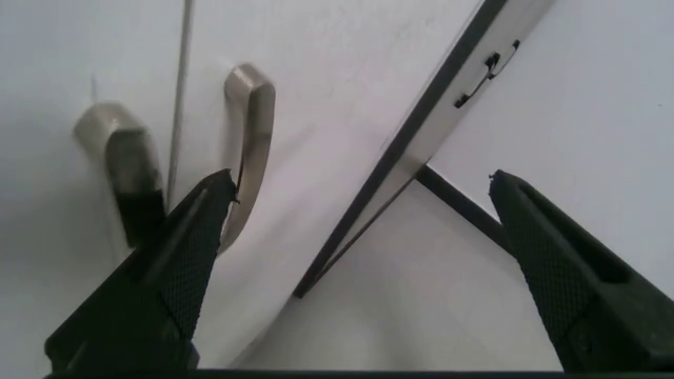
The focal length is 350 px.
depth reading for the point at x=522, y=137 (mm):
883
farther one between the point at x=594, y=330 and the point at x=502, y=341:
point at x=502, y=341
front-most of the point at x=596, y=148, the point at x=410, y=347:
point at x=410, y=347
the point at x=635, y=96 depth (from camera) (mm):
734
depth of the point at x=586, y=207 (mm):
862
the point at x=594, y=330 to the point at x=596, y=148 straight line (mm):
942
